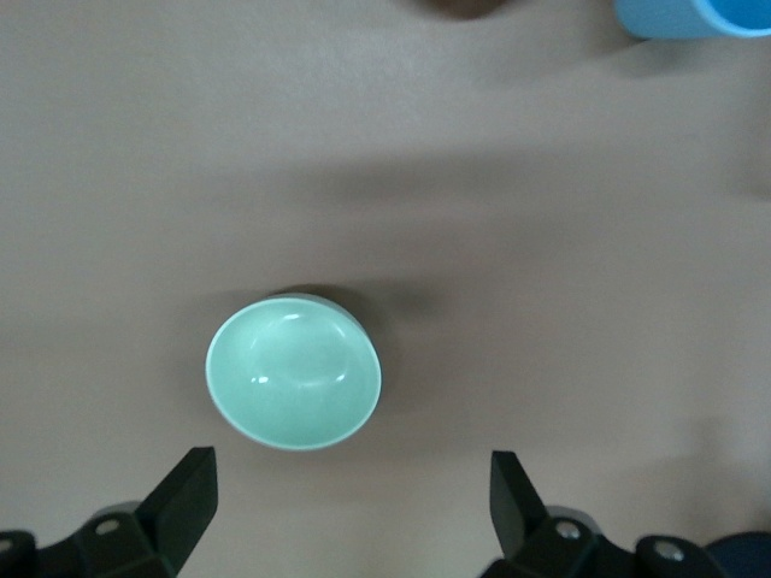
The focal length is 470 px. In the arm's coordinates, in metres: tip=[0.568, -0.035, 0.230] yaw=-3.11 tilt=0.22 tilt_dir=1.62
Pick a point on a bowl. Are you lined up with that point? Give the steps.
Bowl: at (293, 366)
Going straight down, the gripper lands at: (371, 270)
Gap right in the picture ≈ -0.069 m
Gap up in the picture ≈ -0.085 m
Picture right, in the arm's axes = (cos(yaw), sin(yaw)) = (cos(-3.11), sin(-3.11)) = (-1.000, -0.032)
Picture up, in the arm's axes = (-sin(yaw), cos(yaw)) = (0.032, -1.000)
Move = gap right * picture right + gap up * picture up = -0.069 * (-1.000, -0.032) + (-0.085) * (0.032, -1.000) = (0.066, 0.087) m
New position = tip + move = (0.568, -0.035) + (0.066, 0.087) = (0.634, 0.052) m
Distance to move = sqrt(0.066^2 + 0.087^2) = 0.109 m
Lined up (within 0.02 m)? 0.109 >= 0.02, so no
